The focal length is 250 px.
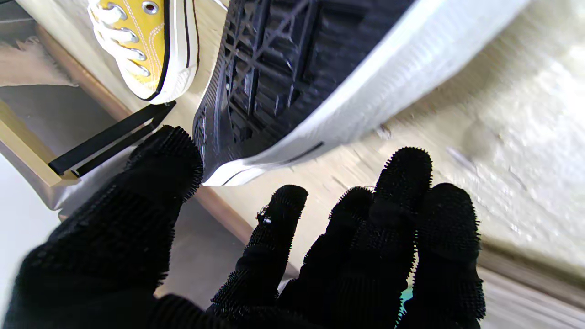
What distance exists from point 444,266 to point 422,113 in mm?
70

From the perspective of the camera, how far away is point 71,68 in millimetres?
546

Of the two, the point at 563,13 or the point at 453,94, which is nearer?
the point at 563,13

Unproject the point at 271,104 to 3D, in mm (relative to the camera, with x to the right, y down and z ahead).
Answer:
(-5, -23, 83)

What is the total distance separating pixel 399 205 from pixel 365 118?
36 millimetres

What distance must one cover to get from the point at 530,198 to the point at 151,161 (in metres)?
0.154

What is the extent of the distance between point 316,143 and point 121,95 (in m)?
0.549

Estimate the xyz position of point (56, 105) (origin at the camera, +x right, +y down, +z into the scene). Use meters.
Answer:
(-0.468, -0.142, 0.504)

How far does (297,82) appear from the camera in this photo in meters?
0.071

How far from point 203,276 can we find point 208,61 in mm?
354

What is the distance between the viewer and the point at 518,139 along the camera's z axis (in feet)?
0.326

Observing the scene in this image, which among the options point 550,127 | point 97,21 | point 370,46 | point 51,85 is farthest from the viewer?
point 51,85

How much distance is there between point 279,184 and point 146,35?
17.3 cm

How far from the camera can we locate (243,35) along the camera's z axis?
92mm

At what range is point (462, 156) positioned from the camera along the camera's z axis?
119 millimetres

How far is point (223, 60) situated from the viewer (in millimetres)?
113

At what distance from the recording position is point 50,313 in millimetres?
46

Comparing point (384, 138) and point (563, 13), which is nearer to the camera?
point (563, 13)

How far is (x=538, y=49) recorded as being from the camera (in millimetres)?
79

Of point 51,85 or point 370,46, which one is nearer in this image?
point 370,46

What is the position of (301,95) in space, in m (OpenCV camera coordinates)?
(0.004, -0.022, 0.070)

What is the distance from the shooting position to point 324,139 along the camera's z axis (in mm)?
78

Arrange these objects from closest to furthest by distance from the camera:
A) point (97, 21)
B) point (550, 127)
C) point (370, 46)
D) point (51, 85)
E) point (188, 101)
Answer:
point (370, 46) < point (550, 127) < point (97, 21) < point (188, 101) < point (51, 85)
